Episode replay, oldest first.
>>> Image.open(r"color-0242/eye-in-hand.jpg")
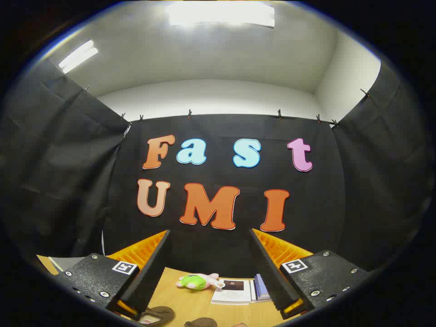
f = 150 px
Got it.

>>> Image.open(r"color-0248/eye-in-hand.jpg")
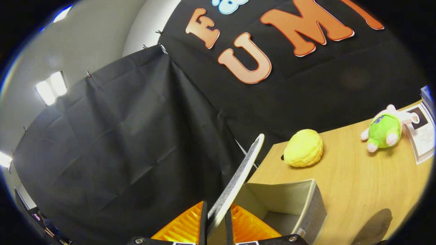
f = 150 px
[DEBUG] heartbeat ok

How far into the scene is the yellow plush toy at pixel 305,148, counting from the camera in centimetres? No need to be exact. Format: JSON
{"estimate_cm": 44}
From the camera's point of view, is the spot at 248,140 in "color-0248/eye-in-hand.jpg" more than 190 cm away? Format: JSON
{"estimate": false}
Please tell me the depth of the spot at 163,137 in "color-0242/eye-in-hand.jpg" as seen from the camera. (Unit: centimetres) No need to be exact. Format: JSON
{"estimate_cm": 129}
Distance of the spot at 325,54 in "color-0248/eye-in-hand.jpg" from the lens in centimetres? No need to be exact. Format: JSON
{"estimate_cm": 47}
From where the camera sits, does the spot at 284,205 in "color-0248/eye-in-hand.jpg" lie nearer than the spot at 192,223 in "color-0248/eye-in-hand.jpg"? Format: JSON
{"estimate": false}
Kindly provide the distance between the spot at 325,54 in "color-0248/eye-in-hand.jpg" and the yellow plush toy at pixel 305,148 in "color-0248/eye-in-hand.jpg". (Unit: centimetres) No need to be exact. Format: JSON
{"estimate_cm": 49}
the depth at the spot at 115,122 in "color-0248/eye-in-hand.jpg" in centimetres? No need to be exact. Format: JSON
{"estimate_cm": 89}
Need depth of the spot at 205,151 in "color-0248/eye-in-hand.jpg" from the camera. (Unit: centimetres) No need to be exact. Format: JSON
{"estimate_cm": 101}
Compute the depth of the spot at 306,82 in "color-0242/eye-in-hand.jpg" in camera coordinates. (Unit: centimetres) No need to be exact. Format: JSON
{"estimate_cm": 197}
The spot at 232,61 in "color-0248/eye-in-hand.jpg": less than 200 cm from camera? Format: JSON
{"estimate": true}
